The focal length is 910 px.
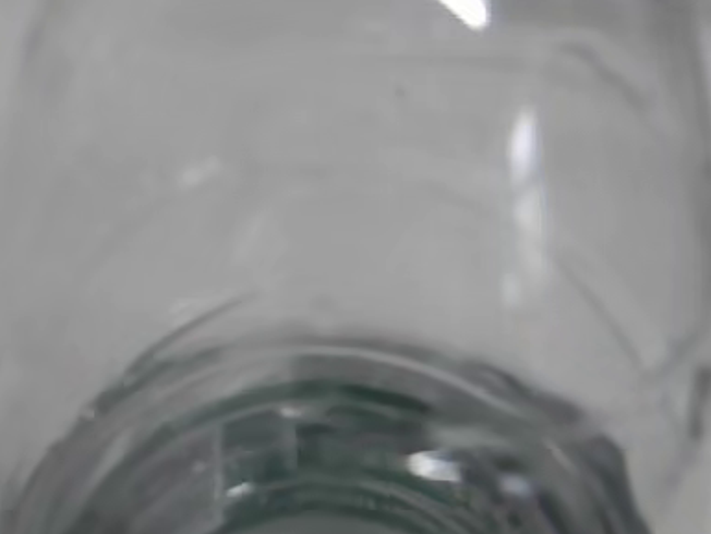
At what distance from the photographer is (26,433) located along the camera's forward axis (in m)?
0.200

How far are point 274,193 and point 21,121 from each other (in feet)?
0.359

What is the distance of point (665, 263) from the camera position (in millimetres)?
286

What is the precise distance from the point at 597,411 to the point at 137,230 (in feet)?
0.466

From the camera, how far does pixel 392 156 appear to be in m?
0.327

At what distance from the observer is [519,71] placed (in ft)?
1.331

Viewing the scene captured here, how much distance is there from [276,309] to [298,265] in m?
0.022

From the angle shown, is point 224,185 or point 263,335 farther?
point 224,185

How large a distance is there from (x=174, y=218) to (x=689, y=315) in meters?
0.153

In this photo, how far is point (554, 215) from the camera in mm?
303

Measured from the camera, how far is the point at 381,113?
1.166 feet

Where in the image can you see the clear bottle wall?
[357,324]

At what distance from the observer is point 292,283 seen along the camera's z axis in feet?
0.835

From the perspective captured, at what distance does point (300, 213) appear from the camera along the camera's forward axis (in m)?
0.287

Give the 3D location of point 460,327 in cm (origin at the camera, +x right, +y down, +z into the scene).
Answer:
(2.8, 1.6, 24.6)

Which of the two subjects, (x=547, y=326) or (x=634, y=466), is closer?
(x=634, y=466)

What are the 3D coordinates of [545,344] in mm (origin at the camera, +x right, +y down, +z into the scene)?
(50, 21, 244)

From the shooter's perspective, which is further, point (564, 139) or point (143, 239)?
point (564, 139)
